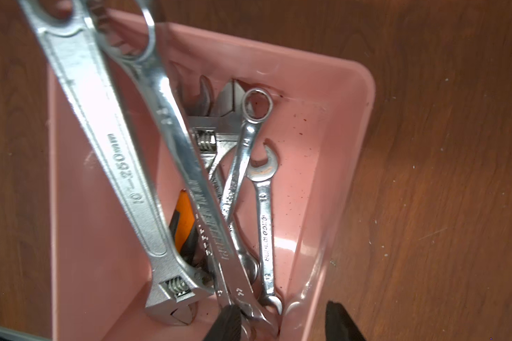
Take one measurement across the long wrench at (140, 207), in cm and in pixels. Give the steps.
Actual size ≈ 20.3 cm
Endpoints: (64, 21), (188, 323)
Size in the image = √((188 - 64)² + (323 - 21)²) = 326 px
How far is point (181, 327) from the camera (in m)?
0.201
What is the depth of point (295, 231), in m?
0.203
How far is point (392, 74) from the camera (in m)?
0.177
